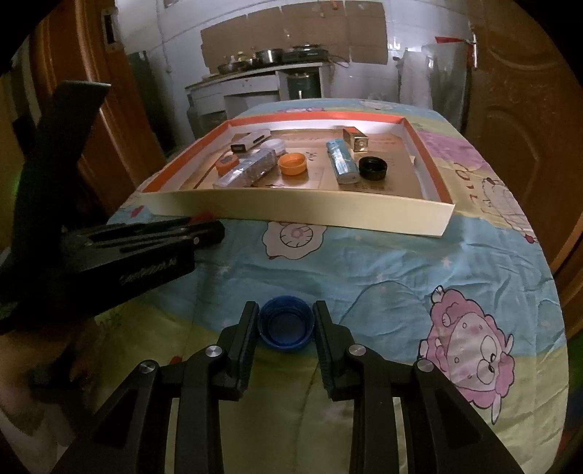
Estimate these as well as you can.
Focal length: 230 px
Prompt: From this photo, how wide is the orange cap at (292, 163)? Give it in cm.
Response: 3.1 cm

